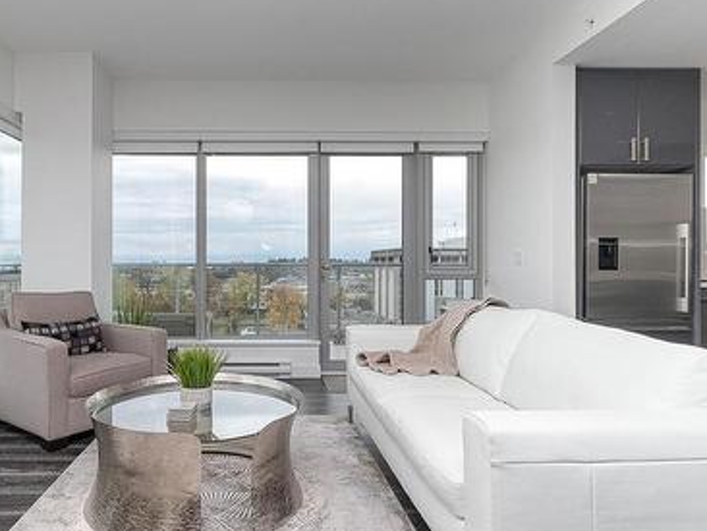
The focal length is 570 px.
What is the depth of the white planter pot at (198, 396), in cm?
250.6
